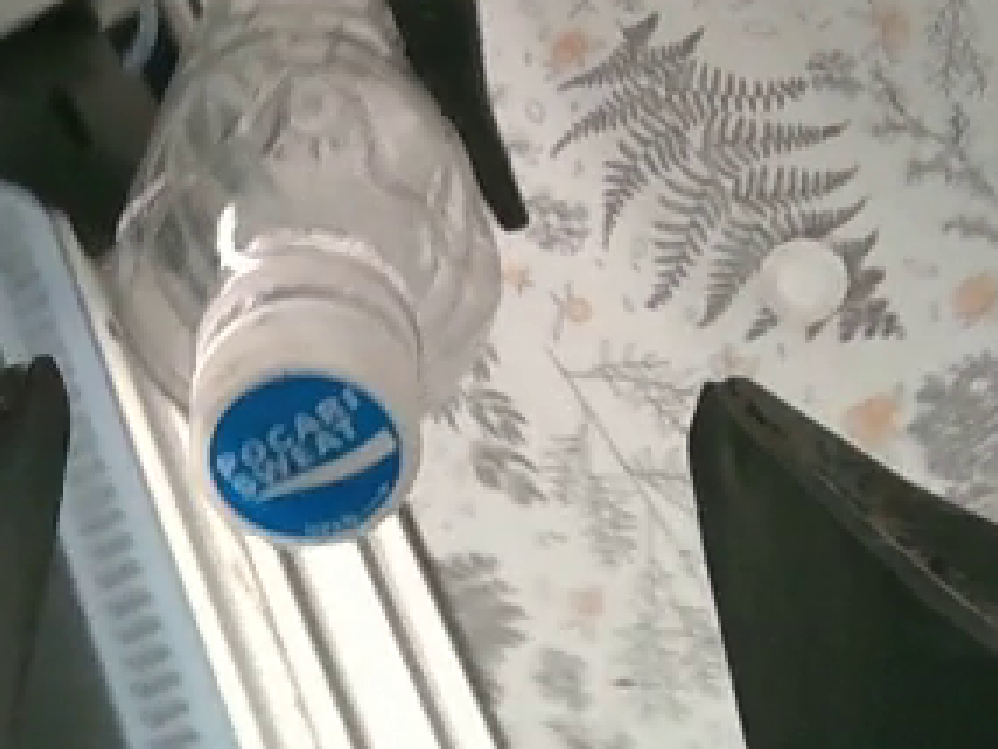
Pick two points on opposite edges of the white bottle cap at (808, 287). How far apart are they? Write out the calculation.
Real size ≈ 3.1 cm
Opposite edges: (771, 251), (833, 312)
Size in the image = sqrt((833 - 771)^2 + (312 - 251)^2) = 87 px
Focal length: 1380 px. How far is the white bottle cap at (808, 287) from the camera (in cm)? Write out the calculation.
Distance from the camera = focal length * real size / size in the image = 1380 * 3.1 / 87 = 49.2 cm
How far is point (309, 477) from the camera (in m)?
0.17
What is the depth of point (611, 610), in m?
0.49
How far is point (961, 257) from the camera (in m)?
0.49
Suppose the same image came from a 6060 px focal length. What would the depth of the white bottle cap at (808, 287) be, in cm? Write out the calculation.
Distance from the camera = focal length * real size / size in the image = 6060 * 3.1 / 87 = 215.9 cm
